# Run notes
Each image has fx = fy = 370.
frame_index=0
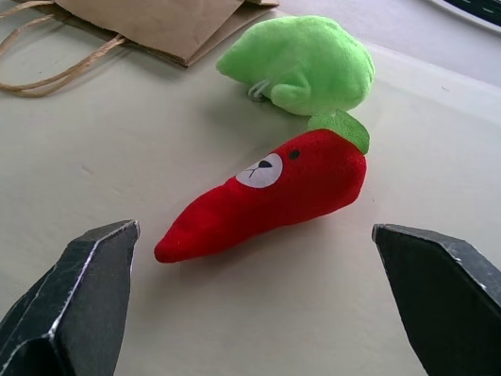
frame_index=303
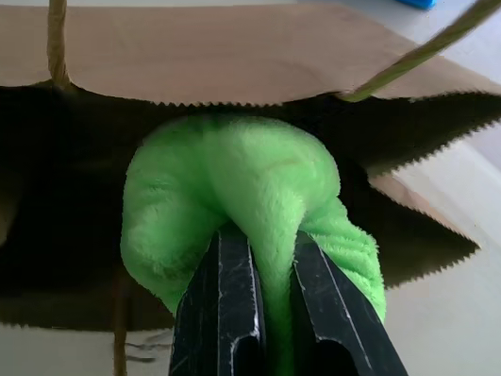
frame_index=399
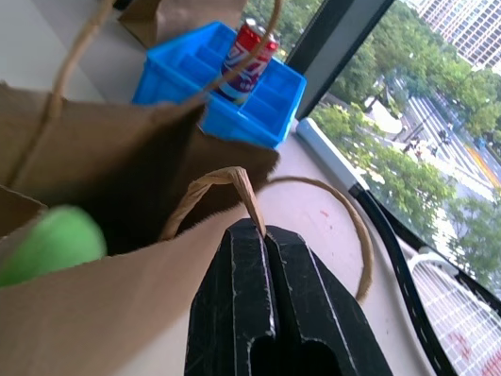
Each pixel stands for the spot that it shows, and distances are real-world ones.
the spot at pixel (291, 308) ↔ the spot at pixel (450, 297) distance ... 51.7 cm.
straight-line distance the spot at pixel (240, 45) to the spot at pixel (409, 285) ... 37.4 cm.
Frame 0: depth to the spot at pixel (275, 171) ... 17.5 cm.
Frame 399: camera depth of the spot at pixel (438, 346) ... 40.1 cm.
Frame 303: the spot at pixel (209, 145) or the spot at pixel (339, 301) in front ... The spot at pixel (339, 301).
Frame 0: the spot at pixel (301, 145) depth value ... 18.1 cm.
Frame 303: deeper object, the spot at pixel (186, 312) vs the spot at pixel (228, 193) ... The spot at pixel (228, 193).
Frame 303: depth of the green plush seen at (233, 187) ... 8.4 cm.
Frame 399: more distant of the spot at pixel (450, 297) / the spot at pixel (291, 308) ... The spot at pixel (450, 297).
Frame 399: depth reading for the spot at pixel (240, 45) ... 50.4 cm.
